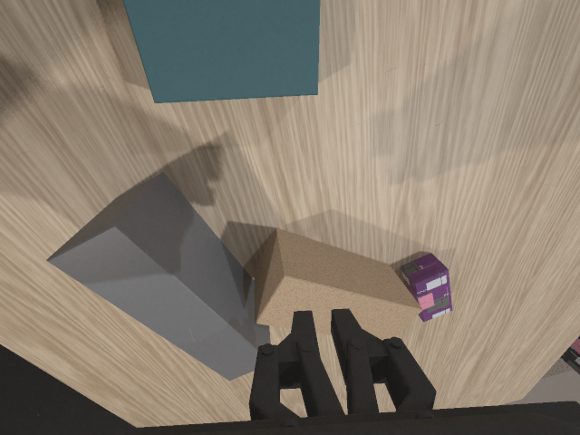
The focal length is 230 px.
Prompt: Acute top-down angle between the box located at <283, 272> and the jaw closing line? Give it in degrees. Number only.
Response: 28

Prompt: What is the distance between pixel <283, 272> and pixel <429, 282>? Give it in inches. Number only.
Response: 6.7

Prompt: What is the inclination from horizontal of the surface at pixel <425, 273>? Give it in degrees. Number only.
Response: 89

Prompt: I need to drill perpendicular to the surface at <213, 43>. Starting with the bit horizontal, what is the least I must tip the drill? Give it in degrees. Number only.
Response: 90

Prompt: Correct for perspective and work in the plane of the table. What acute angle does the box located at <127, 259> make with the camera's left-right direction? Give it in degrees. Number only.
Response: 65

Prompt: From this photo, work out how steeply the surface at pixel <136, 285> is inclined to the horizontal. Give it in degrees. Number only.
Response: 0

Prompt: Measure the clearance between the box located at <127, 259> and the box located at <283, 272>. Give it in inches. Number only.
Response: 0.3

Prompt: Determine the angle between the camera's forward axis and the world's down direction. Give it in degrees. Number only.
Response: 32

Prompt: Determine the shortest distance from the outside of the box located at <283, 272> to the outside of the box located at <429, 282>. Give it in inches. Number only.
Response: 0.6

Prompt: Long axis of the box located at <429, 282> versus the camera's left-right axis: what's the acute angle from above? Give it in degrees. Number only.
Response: 65

